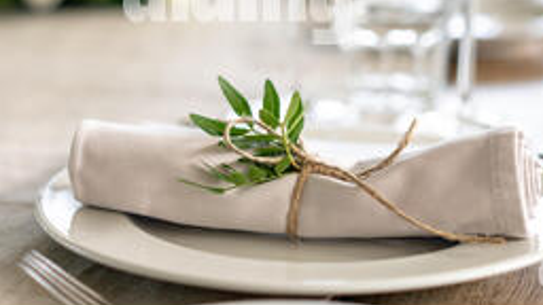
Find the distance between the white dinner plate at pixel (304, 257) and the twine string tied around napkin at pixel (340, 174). Looks like 1.7 inches.
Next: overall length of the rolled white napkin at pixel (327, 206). I'd say 8.7 inches.
